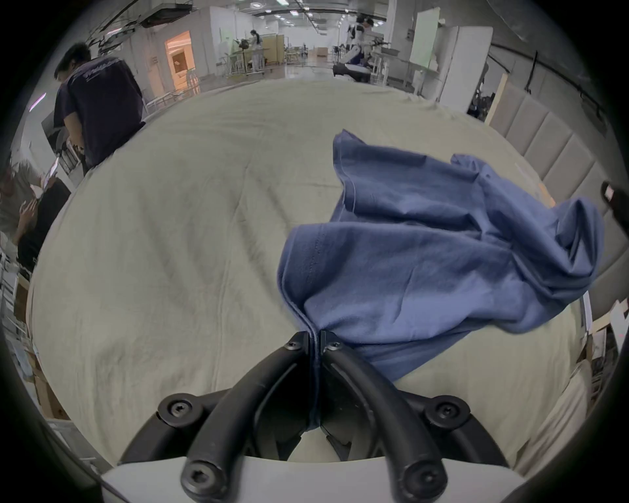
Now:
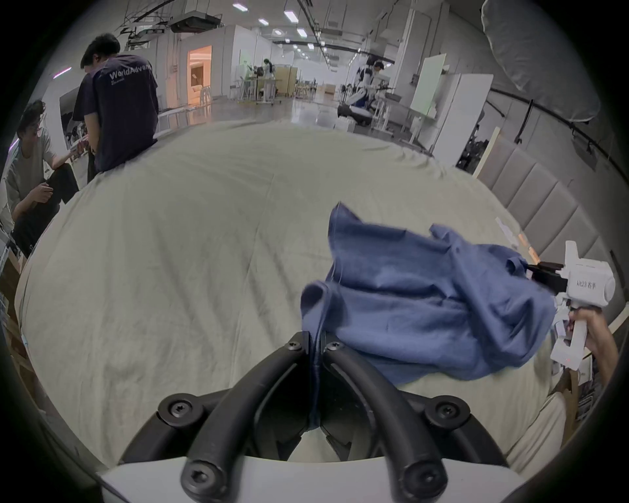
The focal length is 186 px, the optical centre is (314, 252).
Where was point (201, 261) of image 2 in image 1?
[183, 210]
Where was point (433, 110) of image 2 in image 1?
[434, 63]
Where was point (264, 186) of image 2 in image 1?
[255, 129]
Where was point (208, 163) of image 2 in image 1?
[195, 124]
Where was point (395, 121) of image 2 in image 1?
[395, 77]
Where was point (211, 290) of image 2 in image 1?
[193, 239]
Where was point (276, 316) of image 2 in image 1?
[271, 258]
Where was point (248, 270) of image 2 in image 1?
[236, 210]
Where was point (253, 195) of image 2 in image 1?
[243, 138]
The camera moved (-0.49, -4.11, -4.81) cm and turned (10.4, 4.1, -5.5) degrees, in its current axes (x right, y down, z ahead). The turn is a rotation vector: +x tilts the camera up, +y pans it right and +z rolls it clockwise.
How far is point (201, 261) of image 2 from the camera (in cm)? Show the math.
In image 1: (183, 210)
Lens distortion: too large to triangulate
Depth by eye ≈ 21.4 cm
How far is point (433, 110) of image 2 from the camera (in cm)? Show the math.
In image 1: (434, 63)
Lens distortion: too large to triangulate
Depth by eye ≈ 229.2 cm
